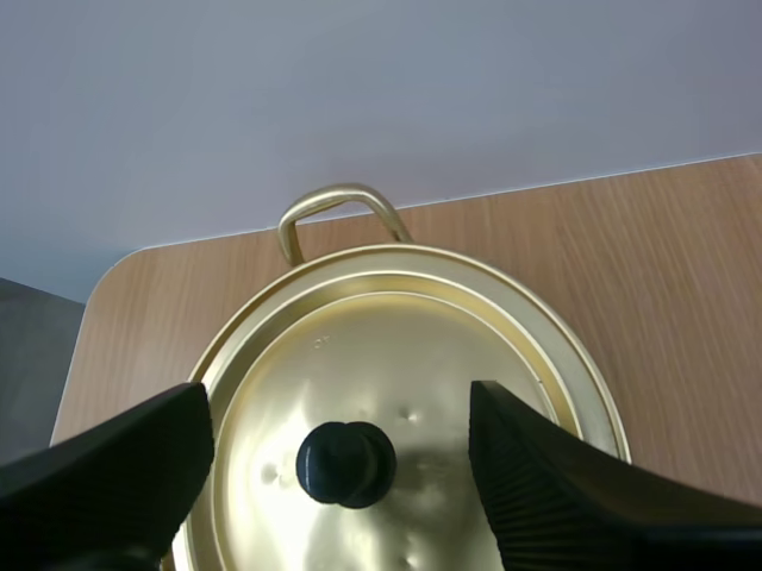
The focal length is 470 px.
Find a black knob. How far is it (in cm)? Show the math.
Position in the image: (345, 460)
Edge pixels: (346, 424), (346, 506)
Size in pixels = 506 − 424 = 82 px
True size ≈ 2.6 cm
Distance from the camera = focal length × true size ÷ size in pixels = 470 × 2.6 ÷ 82 = 14.9 cm
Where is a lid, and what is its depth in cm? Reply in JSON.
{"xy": [376, 336], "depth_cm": 18.2}
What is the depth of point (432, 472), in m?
0.154
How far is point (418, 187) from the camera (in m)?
0.265
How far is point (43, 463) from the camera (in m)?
0.071
